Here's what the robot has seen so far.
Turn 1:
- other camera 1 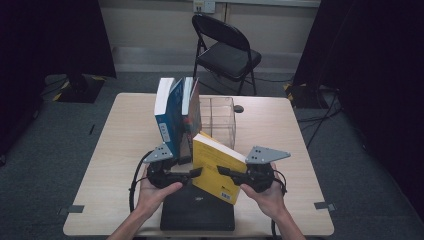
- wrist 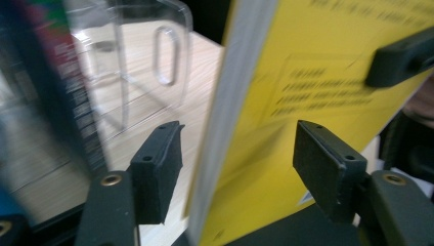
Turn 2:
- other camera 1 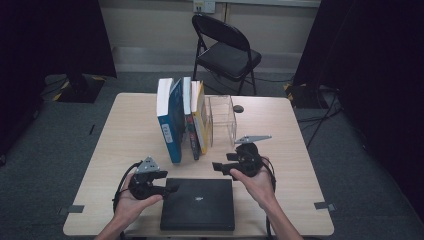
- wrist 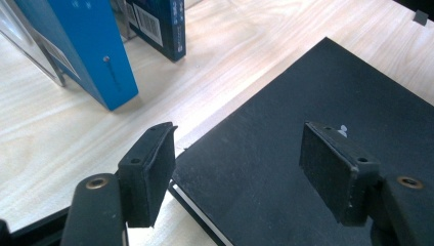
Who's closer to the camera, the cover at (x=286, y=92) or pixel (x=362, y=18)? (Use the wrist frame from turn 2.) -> cover at (x=286, y=92)
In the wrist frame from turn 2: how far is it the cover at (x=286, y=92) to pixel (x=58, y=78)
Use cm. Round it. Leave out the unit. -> 18
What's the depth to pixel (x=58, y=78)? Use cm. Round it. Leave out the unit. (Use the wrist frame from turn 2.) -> 17
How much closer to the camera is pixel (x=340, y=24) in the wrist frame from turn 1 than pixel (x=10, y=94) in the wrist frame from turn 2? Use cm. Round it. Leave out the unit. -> 8
